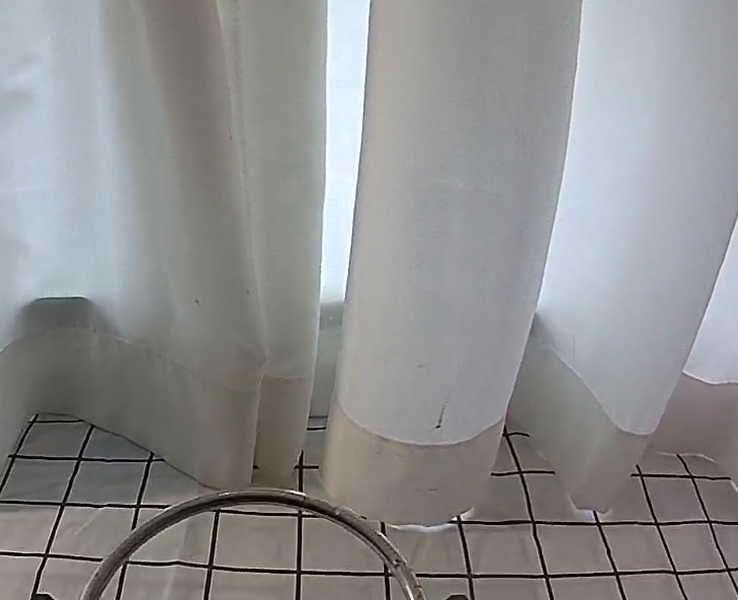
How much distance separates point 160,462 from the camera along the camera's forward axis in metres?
0.36

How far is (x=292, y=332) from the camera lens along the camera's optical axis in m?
0.31

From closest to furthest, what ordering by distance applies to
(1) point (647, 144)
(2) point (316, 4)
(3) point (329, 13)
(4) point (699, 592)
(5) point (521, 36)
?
1. (5) point (521, 36)
2. (2) point (316, 4)
3. (3) point (329, 13)
4. (1) point (647, 144)
5. (4) point (699, 592)

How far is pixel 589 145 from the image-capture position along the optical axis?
1.064 ft

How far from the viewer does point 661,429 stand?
0.41m

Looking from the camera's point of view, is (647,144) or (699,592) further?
(699,592)

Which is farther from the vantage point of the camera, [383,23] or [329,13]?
[329,13]

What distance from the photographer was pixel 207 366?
0.32m

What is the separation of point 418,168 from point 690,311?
165mm

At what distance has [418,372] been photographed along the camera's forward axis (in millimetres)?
281

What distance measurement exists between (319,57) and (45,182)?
178 millimetres

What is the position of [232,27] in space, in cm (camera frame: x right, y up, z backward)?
(-4.9, 11.4, -23.5)

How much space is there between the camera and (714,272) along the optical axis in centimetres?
28.4

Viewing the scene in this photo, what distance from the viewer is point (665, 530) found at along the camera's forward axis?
1.172 feet

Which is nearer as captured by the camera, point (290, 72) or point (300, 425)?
point (290, 72)

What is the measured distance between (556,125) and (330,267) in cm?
13.4

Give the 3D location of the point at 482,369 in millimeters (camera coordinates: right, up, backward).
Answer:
(53, -30, -286)

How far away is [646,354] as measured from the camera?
314 mm

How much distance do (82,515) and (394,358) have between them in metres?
0.20

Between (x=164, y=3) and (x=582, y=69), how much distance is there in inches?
8.41

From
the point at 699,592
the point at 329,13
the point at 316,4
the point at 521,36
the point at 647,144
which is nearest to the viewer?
the point at 521,36

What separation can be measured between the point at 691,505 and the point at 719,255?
193 mm

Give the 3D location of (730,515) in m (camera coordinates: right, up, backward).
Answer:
(0.266, -0.130, -0.375)
